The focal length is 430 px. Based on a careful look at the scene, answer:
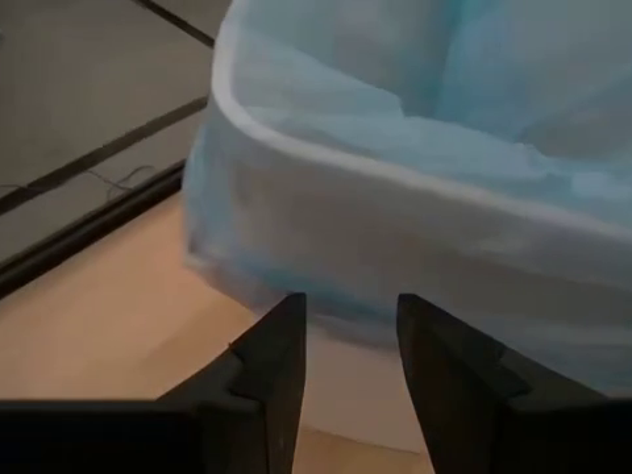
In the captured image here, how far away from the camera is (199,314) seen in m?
0.375

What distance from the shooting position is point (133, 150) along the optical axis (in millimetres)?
1623

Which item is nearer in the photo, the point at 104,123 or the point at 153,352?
the point at 153,352

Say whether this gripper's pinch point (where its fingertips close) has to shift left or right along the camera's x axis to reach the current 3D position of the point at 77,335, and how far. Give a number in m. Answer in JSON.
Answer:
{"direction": "left", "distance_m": 0.208}

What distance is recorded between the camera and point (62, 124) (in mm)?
1658

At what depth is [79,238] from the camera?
0.395 meters

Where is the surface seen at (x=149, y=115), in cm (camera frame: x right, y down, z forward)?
(-68.8, -50.3, 176.1)

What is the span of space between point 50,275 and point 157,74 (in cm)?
181.2

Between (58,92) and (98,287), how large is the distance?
1771mm

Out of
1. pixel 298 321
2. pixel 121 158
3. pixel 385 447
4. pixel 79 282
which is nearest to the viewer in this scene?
pixel 298 321

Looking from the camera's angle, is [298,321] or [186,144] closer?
[298,321]

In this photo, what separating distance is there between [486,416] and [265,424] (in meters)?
0.033

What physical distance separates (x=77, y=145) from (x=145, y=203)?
4.613 feet

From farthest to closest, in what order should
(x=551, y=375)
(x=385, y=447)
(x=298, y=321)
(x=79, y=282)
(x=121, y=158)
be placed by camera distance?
(x=121, y=158) > (x=79, y=282) > (x=385, y=447) > (x=298, y=321) > (x=551, y=375)

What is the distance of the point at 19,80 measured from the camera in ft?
5.855

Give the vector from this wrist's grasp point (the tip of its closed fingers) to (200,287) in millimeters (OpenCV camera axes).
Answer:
(-116, 26, 282)

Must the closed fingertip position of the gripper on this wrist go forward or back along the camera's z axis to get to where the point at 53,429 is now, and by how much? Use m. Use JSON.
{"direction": "back", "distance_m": 0.074}

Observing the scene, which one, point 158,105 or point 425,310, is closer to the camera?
point 425,310

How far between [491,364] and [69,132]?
1.897m

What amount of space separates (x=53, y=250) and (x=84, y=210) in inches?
46.24

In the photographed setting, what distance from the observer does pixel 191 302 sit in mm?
381

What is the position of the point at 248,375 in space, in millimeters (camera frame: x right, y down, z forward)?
(-10, 21, 65)

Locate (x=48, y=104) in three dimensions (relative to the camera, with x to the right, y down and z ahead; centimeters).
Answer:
(-108.4, -53.5, 171.7)

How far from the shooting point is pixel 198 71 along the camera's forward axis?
200.2 cm

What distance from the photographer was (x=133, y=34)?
212.0 cm

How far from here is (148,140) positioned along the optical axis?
1.670 m

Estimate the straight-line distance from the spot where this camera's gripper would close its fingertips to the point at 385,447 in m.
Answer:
0.265
